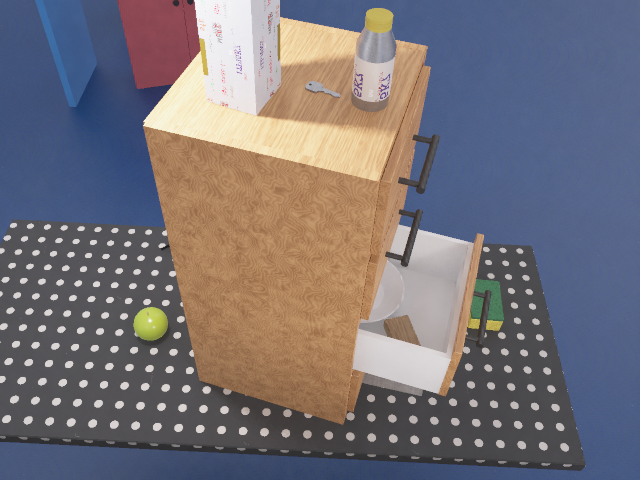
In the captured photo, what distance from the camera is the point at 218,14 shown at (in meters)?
0.662

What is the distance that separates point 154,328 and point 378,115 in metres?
0.661

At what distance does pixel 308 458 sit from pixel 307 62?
4.259 feet

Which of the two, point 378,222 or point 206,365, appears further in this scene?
point 206,365

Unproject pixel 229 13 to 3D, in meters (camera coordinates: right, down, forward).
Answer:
(-0.095, -0.237, 0.655)

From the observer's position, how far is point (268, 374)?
107.2cm

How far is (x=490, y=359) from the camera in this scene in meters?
1.225

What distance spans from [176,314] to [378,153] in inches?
27.95

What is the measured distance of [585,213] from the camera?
2.489 metres

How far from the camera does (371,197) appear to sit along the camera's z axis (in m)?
0.696

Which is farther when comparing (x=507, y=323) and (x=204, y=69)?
(x=507, y=323)

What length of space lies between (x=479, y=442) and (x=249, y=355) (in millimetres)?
439

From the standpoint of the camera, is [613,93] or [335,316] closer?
[335,316]

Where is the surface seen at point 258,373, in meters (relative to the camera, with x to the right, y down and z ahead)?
(-0.106, 0.230, 1.080)

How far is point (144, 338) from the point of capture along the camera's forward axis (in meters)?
1.198

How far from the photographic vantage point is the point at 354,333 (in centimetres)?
90.2

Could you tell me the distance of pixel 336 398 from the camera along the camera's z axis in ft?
3.479
